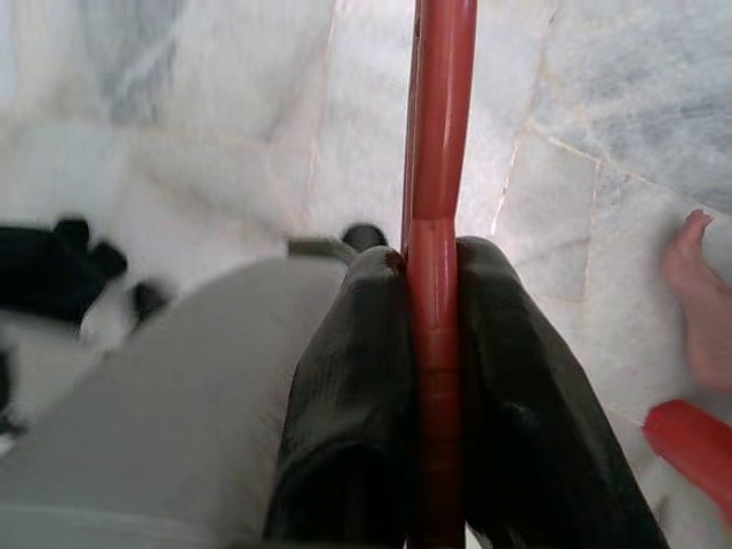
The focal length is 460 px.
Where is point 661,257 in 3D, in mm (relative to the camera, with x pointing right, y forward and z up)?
(375, 586, 16)

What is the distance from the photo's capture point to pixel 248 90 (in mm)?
598

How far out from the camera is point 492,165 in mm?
604

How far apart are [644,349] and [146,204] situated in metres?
0.693

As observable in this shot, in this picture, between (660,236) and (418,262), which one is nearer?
(418,262)

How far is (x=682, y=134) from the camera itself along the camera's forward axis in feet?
1.881

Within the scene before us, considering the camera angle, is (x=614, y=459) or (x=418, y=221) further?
(x=418, y=221)

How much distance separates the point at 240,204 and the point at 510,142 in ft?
1.200

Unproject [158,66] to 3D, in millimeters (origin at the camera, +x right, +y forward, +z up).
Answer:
(-276, 599, 267)

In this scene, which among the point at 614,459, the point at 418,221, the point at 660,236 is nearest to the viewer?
the point at 614,459

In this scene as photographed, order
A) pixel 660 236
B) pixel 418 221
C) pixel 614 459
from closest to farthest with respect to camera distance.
1. pixel 614 459
2. pixel 418 221
3. pixel 660 236

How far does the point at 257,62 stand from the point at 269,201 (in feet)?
0.590

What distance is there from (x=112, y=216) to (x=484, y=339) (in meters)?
0.675

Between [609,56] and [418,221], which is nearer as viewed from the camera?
[418,221]

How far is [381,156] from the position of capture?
1.972 feet

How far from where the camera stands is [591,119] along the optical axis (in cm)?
58.3

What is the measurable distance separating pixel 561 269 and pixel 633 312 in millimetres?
111

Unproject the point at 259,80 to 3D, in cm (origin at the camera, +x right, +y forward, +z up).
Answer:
(-14.2, 59.6, 24.6)

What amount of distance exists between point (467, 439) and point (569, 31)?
0.661 meters

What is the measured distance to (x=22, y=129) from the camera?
616 millimetres

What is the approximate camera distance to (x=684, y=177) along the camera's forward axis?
0.578m

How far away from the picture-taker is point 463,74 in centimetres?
7.2

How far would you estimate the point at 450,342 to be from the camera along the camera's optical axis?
2.73 inches
